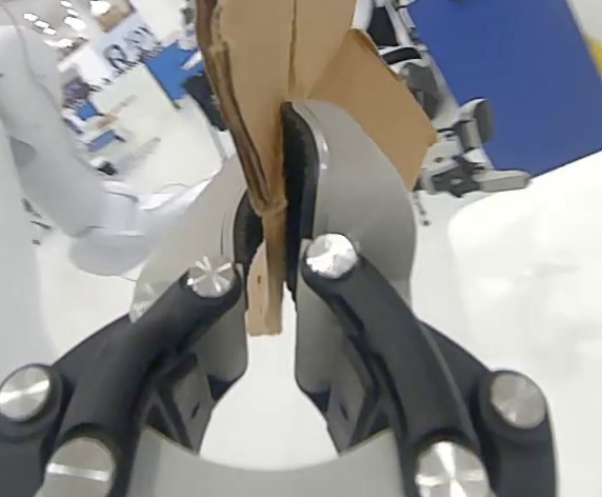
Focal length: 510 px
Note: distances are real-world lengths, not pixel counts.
The straight-line distance between the point at (584, 399) and the point at (82, 323) is 290.8 centimeters.
The distance from the camera to the point at (584, 399) comes out to 51.9 centimeters.
The range from the camera to the point at (101, 127) is 482.7 centimeters.
The point at (101, 127) lies at a distance from the point at (505, 329) of about 489.7 centimeters.
The direct distance between the point at (498, 304) and the point at (38, 2) works out to 653.6 centimeters.
The point at (38, 2) sits 540.8 centimeters from the camera.
The point at (513, 401) appears at a camera distance of 7.7 centimeters.
Comparing the point at (505, 329) with the point at (82, 323), the object at greater depth is the point at (82, 323).
